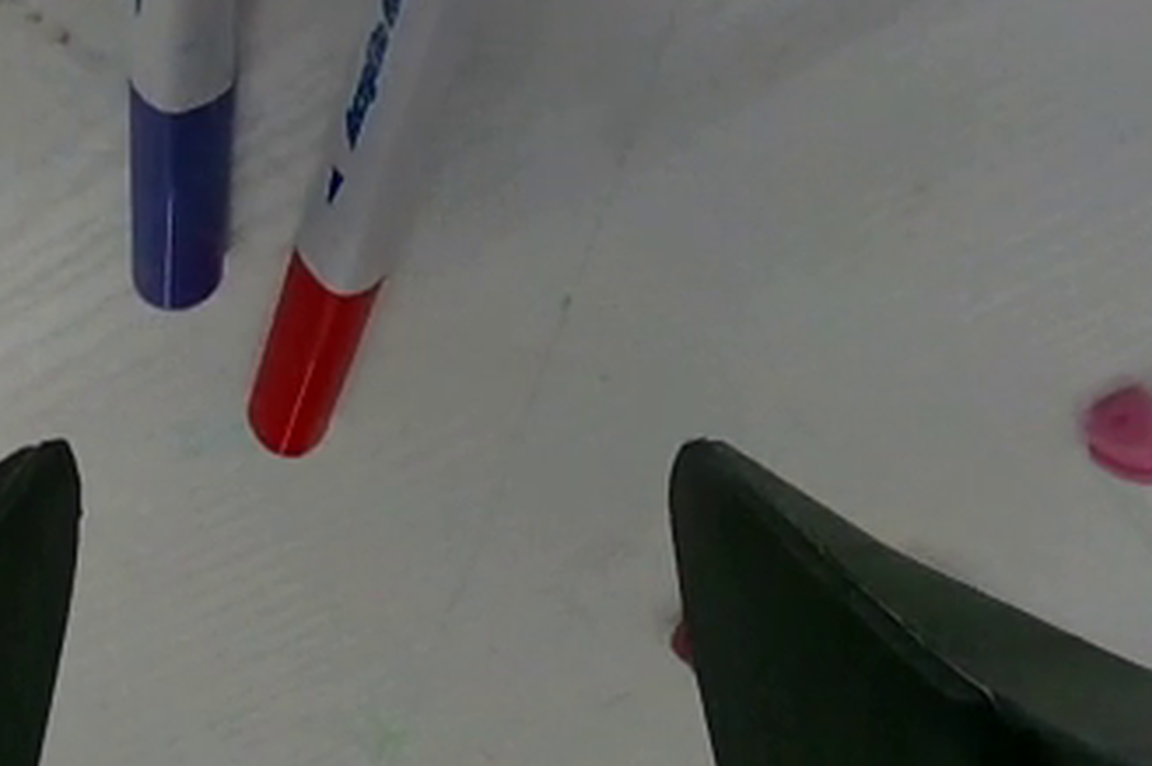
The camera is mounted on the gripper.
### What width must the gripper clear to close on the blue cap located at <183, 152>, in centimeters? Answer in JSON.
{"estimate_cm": 1.3}

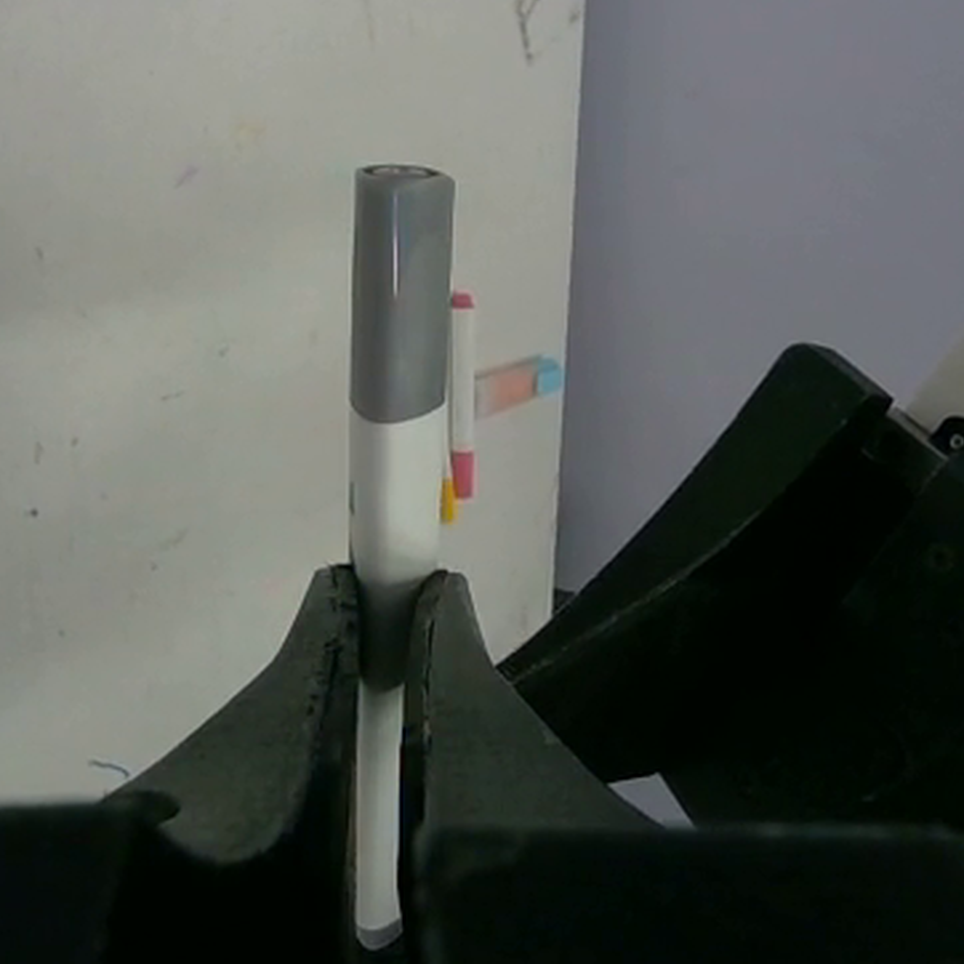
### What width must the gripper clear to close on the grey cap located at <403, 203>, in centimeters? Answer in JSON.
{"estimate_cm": 1.2}

